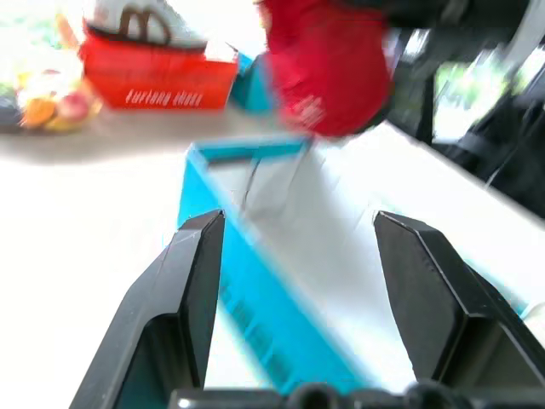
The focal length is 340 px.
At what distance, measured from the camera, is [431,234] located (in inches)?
2.85

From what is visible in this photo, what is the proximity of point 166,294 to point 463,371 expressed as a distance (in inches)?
2.30

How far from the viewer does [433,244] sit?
70mm

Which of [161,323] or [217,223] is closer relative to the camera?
[161,323]

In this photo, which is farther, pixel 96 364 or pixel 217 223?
pixel 217 223

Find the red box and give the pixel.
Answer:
(159,79)

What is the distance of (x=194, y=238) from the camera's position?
0.074m

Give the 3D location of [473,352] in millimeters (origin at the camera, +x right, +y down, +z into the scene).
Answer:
(38, 27, 62)

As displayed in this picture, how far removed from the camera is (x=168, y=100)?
305 millimetres

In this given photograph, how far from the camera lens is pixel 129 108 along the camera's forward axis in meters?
0.288

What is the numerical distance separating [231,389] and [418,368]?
48 millimetres

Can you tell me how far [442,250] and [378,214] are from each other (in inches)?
1.10

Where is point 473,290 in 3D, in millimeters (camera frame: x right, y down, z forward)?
(37, 16, 61)

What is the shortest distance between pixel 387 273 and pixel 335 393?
0.173 feet

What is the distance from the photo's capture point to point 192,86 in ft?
1.019

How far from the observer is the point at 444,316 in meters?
0.065

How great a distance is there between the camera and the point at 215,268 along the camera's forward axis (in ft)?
0.275
